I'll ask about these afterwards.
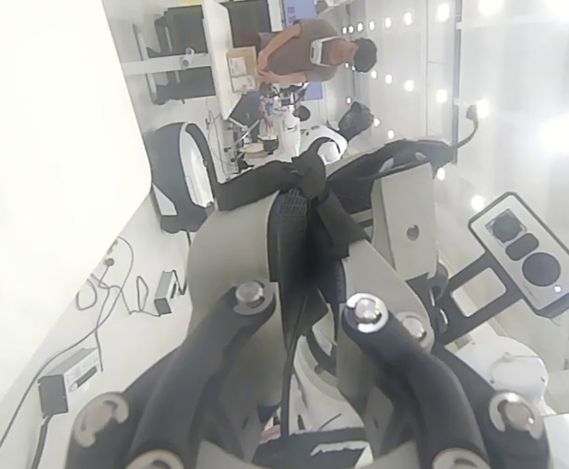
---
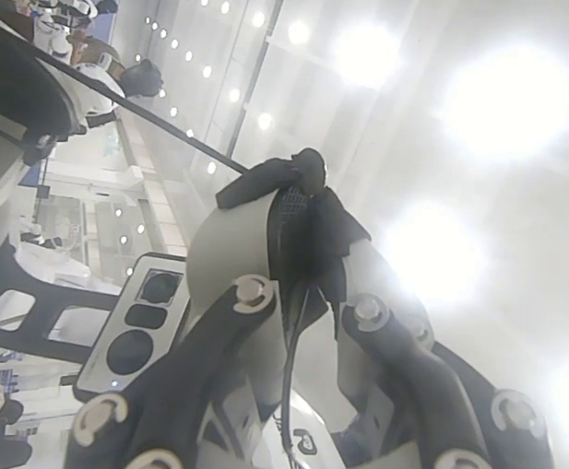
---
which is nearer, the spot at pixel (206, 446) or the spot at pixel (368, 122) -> spot at pixel (206, 446)
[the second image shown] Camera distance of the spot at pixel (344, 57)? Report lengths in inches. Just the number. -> 207.3
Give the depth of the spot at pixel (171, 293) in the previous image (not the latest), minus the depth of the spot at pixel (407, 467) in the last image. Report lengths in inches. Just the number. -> 107.2
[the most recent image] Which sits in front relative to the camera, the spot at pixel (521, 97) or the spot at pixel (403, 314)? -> spot at pixel (403, 314)
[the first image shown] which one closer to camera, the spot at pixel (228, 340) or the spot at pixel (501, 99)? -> spot at pixel (228, 340)
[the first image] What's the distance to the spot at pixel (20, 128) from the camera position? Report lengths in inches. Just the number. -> 17.6
